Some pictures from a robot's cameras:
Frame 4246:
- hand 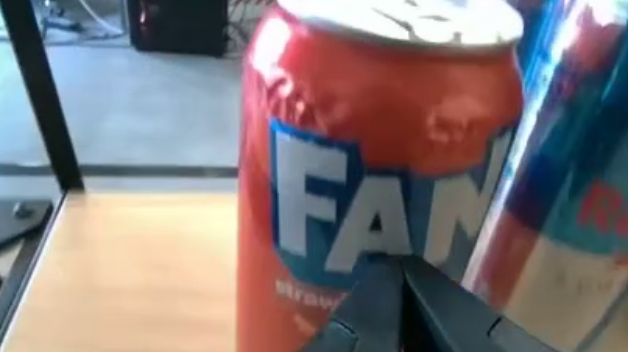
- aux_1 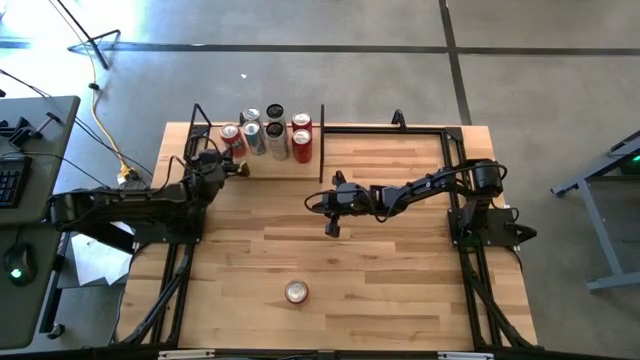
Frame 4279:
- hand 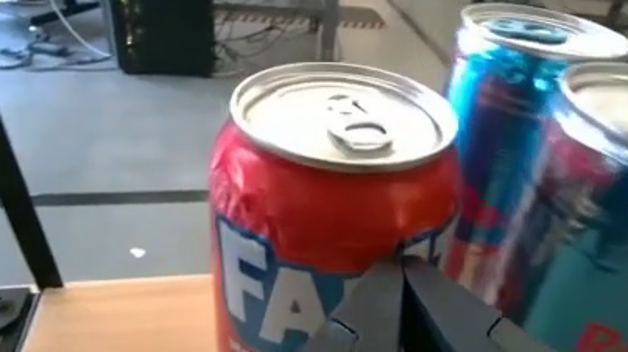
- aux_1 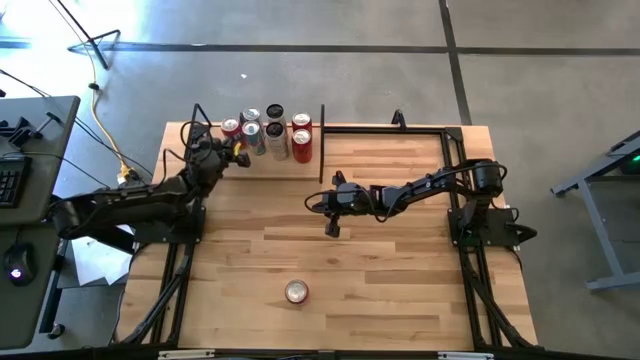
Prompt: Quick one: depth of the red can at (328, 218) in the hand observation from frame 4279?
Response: 10.4 cm

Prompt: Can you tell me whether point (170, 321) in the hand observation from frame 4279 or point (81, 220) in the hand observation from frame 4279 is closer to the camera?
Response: point (170, 321) in the hand observation from frame 4279

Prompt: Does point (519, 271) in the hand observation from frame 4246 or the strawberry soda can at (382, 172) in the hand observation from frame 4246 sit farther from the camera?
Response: point (519, 271) in the hand observation from frame 4246

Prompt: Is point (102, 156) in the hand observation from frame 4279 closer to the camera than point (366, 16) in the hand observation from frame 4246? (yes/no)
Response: no

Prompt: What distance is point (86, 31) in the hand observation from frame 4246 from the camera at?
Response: 282.3 cm

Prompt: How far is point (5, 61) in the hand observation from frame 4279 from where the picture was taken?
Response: 269.8 cm

